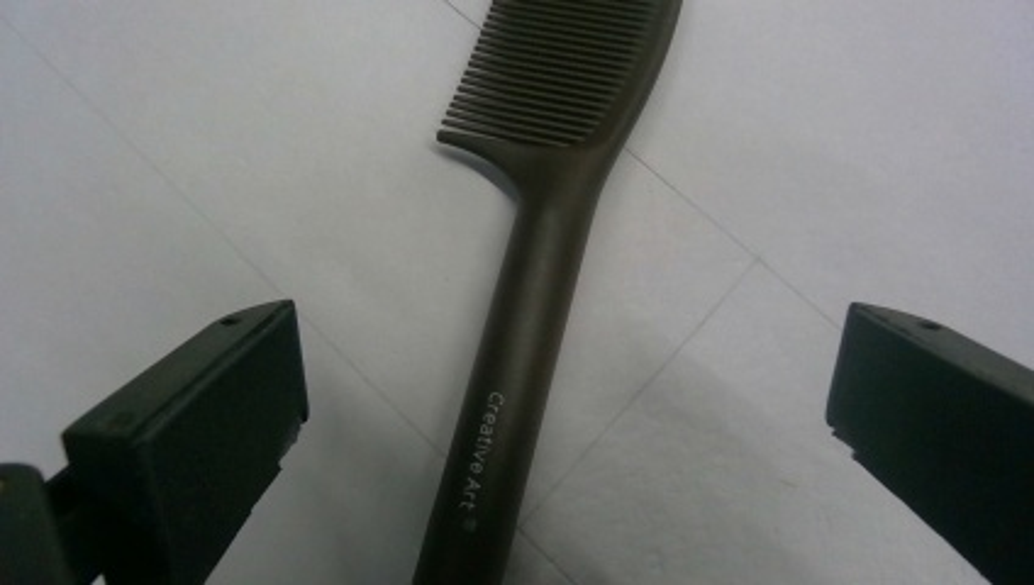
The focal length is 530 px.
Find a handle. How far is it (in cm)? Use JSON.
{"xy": [471, 527], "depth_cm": 11.1}
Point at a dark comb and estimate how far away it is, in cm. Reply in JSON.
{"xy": [569, 54], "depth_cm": 14.2}
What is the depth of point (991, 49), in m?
0.148
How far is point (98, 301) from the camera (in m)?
0.141
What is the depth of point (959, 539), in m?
0.065
